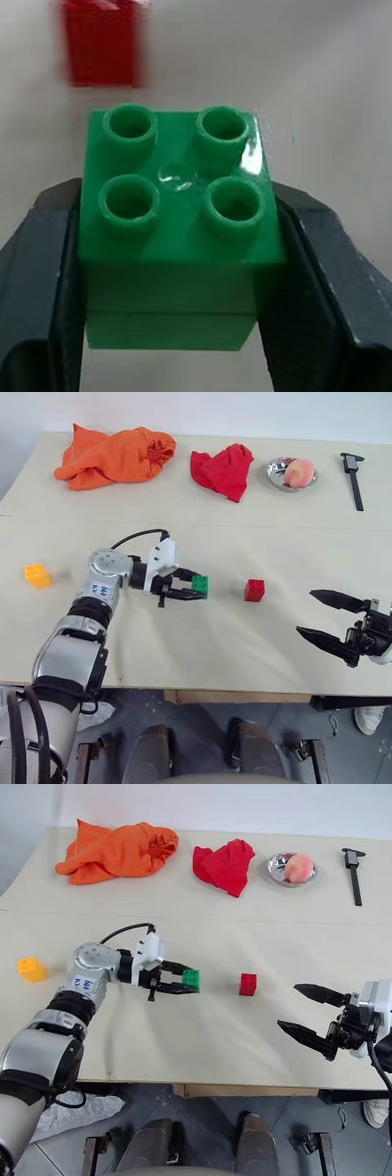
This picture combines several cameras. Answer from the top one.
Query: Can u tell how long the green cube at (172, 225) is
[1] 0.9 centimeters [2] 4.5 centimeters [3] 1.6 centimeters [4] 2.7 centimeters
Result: 2
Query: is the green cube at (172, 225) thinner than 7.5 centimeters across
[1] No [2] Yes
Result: 2
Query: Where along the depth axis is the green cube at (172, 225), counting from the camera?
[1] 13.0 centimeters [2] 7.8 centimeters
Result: 2
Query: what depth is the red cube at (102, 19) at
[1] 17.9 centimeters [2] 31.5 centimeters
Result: 1
